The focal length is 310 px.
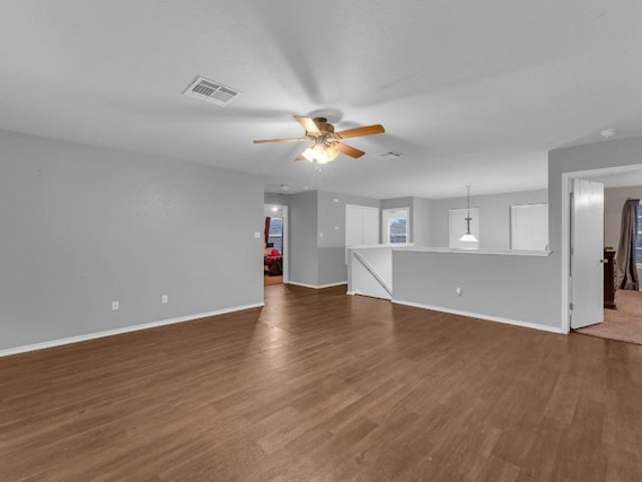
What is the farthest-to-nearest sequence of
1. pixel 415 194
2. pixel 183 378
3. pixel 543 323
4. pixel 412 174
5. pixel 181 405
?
pixel 415 194, pixel 412 174, pixel 543 323, pixel 183 378, pixel 181 405

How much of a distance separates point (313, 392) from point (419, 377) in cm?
96

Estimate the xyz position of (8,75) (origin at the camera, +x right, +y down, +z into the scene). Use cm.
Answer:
(-220, -117, 221)

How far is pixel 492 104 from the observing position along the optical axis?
2.71 meters

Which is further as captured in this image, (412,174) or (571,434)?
(412,174)

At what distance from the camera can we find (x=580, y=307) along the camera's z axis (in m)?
4.09

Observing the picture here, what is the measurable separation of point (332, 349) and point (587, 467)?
2197mm

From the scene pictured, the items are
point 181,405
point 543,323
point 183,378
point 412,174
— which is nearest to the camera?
point 181,405

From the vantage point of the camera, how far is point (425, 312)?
510cm

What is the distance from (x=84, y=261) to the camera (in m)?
3.81

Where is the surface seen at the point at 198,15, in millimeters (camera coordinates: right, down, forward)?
(-636, -1170, 1621)

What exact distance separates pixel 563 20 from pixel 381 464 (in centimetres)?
256

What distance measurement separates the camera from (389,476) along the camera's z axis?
1.61 m

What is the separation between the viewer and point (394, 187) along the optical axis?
729cm

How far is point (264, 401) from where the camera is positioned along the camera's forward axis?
7.77 feet

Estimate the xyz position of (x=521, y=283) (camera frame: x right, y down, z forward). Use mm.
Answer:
(2791, 594, 4315)

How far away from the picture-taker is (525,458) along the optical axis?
5.70 feet

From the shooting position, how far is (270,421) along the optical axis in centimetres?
211

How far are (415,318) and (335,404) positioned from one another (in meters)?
2.71

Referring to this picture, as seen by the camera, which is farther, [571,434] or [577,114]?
[577,114]

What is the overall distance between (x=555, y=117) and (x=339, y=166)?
2917 mm

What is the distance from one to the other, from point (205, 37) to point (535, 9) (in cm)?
175

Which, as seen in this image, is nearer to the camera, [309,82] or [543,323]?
[309,82]
